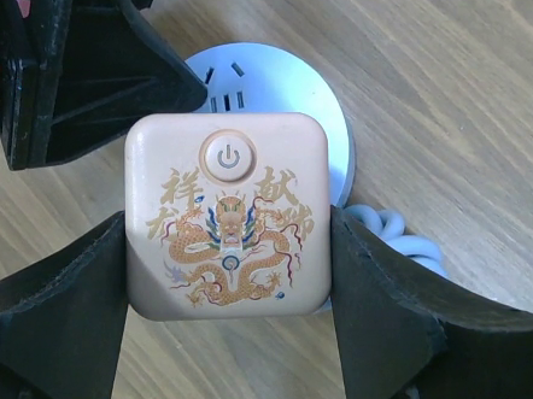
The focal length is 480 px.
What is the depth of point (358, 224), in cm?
12.6
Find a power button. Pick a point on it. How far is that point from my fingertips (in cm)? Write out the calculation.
Where the fingertips would meet: at (231, 221), depth ≈ 14.9 cm
Power button: at (228, 156), depth ≈ 12.6 cm
Forward = object depth - fingertip depth = 12.6 - 14.9 = -2.3 cm
Right of the fingertips ≈ 0.0 cm
Down from the fingertips ≈ -2.0 cm
Distance = sqrt(forward^2 + right^2 + down^2) = sqrt((-2.3)^2 + 0.0^2 + (-2.0)^2) = 3.0 cm
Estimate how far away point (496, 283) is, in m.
0.207
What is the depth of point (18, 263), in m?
0.261
